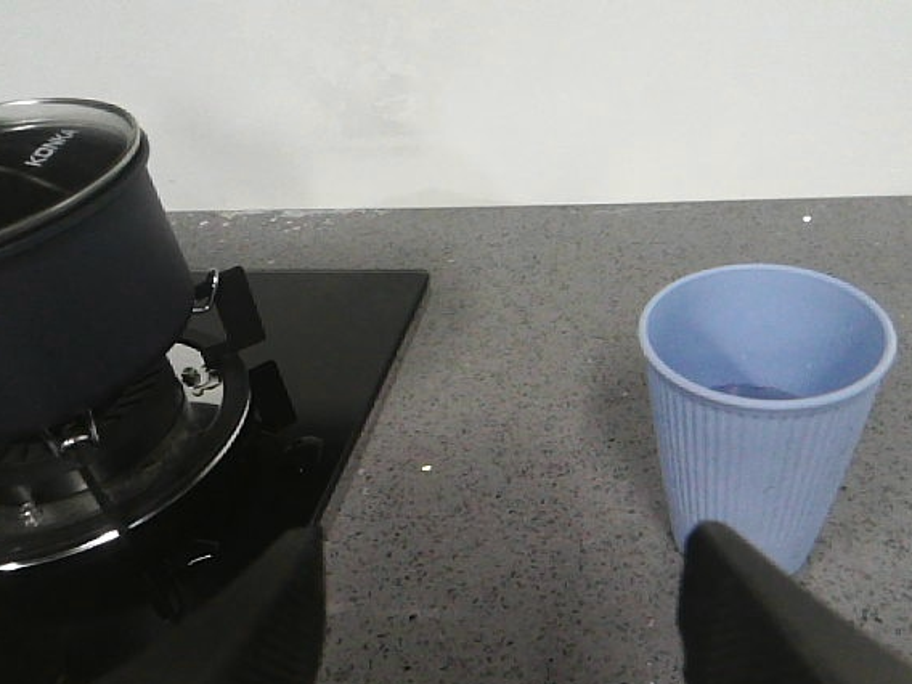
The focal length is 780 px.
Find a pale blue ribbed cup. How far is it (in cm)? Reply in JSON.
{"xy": [771, 357], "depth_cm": 30.4}
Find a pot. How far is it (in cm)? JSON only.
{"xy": [93, 289], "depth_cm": 32.0}
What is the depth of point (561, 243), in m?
0.537
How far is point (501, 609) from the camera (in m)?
0.317
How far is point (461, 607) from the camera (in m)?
0.320
